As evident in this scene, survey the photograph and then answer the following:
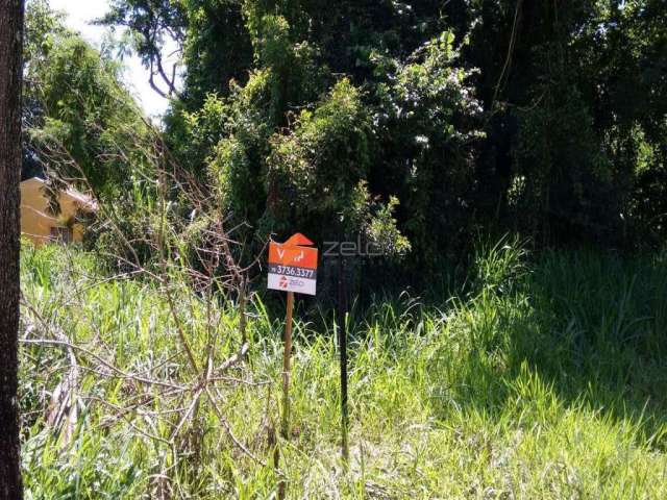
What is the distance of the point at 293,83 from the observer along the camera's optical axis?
7.28 meters

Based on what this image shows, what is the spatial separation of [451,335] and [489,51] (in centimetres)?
447

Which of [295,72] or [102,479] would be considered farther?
[295,72]

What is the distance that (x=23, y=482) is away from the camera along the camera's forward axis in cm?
327

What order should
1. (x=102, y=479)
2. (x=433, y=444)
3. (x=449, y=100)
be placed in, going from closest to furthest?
(x=102, y=479)
(x=433, y=444)
(x=449, y=100)

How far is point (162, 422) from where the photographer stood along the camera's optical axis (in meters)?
4.04

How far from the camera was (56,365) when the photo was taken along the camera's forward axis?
4.60 m

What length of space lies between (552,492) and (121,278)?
4.34 metres

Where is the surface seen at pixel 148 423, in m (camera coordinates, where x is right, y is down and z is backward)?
(-1.10, 1.03, -4.03)

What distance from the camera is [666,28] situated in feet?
28.2

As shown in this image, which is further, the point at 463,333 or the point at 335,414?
the point at 463,333

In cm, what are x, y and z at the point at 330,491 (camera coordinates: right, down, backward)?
(-1, 137, -383)

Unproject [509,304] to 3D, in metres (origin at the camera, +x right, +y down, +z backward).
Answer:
(1.64, 0.51, -6.32)

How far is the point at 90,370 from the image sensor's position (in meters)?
4.12

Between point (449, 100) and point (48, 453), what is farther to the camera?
point (449, 100)

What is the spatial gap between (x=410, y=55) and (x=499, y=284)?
290 cm

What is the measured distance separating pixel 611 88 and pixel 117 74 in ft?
21.7

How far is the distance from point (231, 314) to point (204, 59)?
15.9ft

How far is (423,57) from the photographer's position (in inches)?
303

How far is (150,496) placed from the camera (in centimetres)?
363

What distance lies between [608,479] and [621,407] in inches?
42.6

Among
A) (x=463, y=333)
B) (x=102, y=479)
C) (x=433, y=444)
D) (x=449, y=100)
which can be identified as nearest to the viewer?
(x=102, y=479)

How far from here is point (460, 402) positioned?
483 centimetres
